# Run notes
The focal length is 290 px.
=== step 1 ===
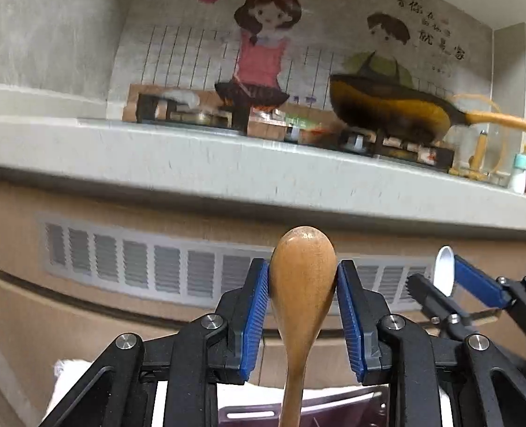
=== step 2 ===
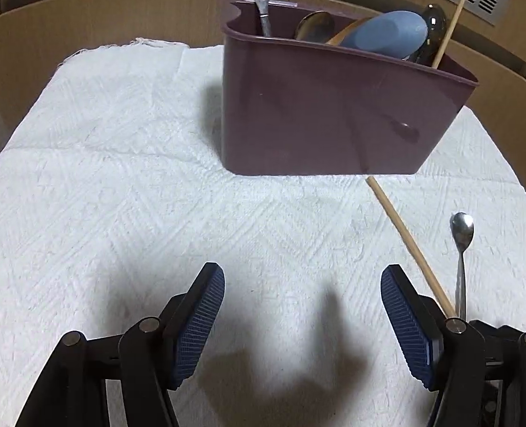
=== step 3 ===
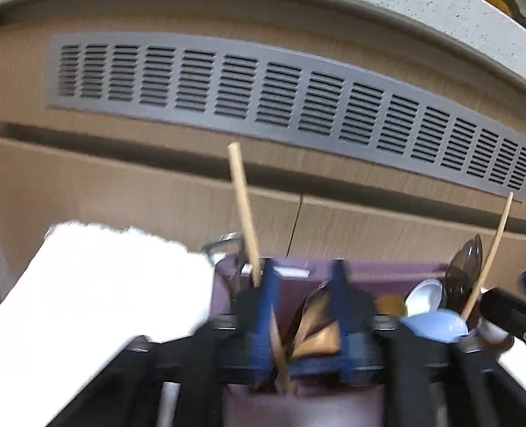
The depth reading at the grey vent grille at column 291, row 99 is 0.229m.
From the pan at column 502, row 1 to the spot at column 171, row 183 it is 0.578m.
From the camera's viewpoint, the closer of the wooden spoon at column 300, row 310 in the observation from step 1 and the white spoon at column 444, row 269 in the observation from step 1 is the wooden spoon.
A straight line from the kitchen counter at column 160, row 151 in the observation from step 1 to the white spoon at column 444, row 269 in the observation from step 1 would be 0.248m long.
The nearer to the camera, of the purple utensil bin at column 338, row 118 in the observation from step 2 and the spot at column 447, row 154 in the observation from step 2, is the purple utensil bin at column 338, row 118 in the observation from step 2.
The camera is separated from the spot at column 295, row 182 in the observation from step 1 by 0.257m.
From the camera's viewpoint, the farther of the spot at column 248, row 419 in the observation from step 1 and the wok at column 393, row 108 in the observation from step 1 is the wok at column 393, row 108 in the observation from step 1.
